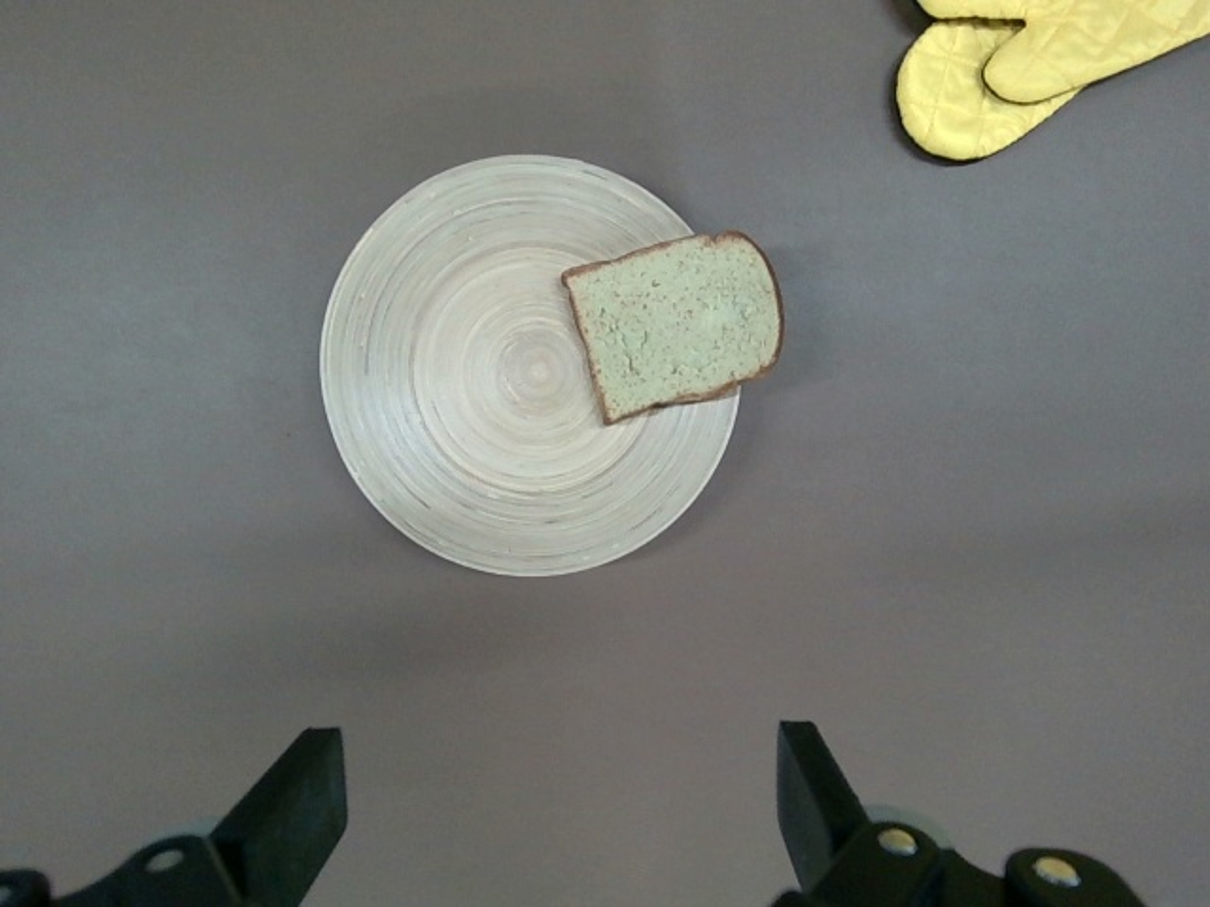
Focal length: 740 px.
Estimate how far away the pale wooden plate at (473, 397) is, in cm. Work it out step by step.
True size ≈ 30.2 cm
Edge pixels: (462, 167), (580, 570)
Apparent size = √((580 - 462)² + (570 - 167)²) = 420 px
Depth = focal length × true size / apparent size = 740 × 30.2 / 420 = 53.2 cm
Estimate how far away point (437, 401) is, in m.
0.56
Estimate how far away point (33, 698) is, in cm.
59.8
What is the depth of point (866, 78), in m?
0.53
